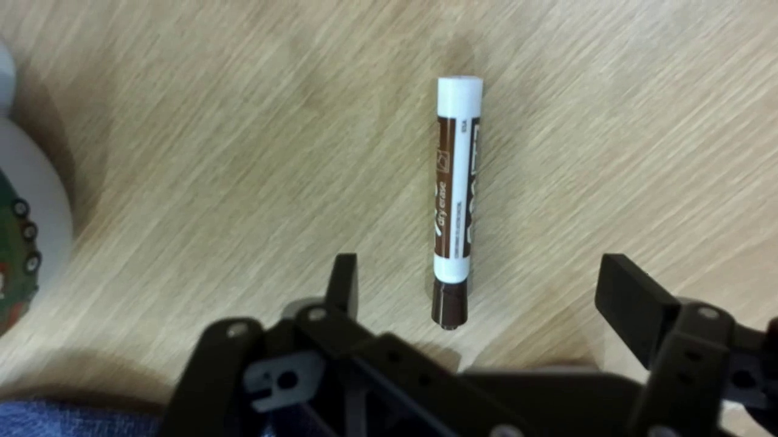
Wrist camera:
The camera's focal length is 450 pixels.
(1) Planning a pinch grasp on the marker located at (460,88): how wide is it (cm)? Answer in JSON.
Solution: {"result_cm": 1.7}
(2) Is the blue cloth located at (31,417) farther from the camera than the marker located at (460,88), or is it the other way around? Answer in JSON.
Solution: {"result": "blue cloth"}
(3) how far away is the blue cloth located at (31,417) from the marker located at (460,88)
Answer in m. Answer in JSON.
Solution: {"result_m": 0.277}
